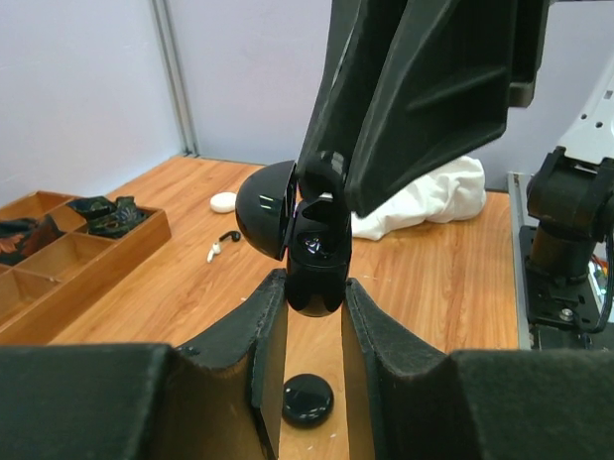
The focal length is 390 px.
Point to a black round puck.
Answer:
(306, 398)

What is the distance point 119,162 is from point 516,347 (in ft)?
2.551

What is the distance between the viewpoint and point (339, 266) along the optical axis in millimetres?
115

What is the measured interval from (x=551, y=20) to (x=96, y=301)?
77.8 centimetres

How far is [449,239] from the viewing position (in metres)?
0.550

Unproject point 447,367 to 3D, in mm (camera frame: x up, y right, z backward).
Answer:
(-13, 13, -36)

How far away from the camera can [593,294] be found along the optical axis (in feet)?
1.394

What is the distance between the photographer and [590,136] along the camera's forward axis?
0.379 metres

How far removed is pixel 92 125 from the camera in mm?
734

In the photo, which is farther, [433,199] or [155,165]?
[155,165]

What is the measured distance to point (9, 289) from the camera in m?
0.462

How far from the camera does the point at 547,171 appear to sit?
40.2 centimetres

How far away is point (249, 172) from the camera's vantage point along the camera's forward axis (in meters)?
0.794

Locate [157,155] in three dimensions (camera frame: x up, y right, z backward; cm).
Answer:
(17.3, -34.5, -90.0)

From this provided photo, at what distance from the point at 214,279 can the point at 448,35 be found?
0.433m

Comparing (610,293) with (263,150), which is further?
(263,150)

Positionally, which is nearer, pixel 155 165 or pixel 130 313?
pixel 130 313

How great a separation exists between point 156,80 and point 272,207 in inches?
34.23
